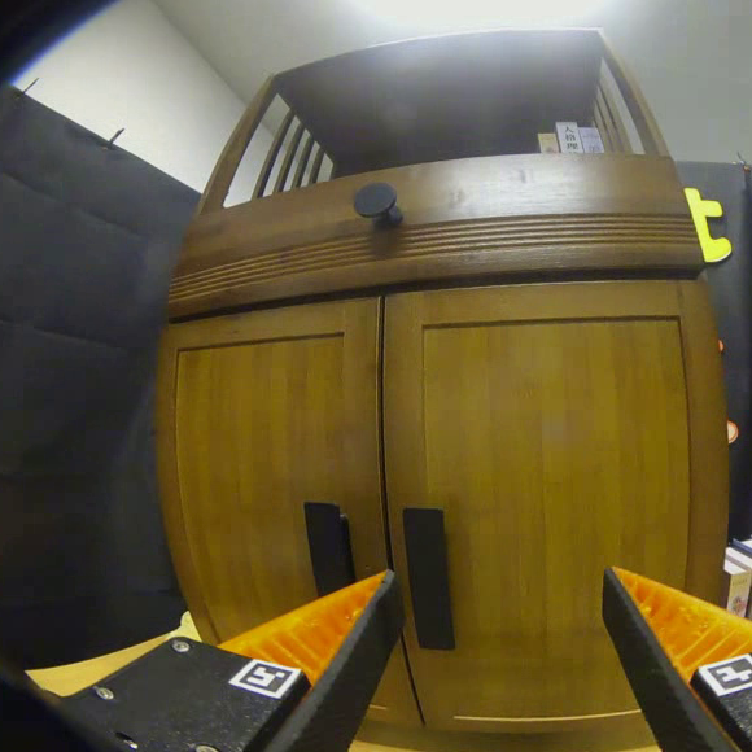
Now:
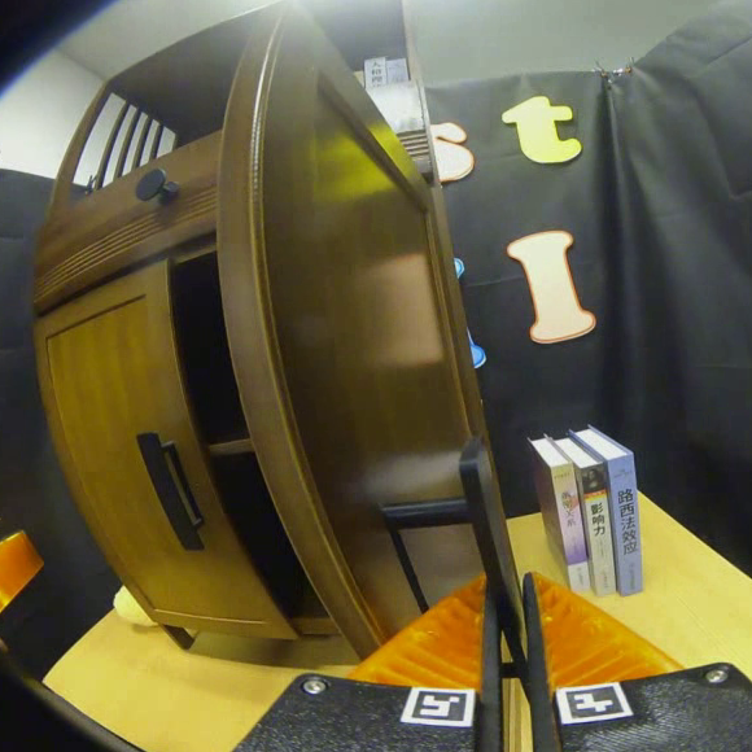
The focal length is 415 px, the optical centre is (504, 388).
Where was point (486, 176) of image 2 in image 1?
hidden
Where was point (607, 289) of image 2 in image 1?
[750, 400]
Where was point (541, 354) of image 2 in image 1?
hidden
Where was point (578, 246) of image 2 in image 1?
[728, 353]
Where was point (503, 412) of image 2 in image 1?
hidden
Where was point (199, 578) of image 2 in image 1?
hidden
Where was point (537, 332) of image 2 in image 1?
hidden
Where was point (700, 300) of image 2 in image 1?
out of view
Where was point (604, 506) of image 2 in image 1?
out of view
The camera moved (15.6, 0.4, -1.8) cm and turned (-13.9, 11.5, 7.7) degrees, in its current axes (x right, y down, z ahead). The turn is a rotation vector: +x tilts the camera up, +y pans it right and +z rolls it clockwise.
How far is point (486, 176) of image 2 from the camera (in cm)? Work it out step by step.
Same point in image 1: hidden, so can't triangulate
Estimated depth ≈ 99.8 cm
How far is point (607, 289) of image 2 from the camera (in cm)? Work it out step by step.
Same point in image 1: (750, 400)
Lens distortion: too large to triangulate
Estimated depth ≈ 104.2 cm
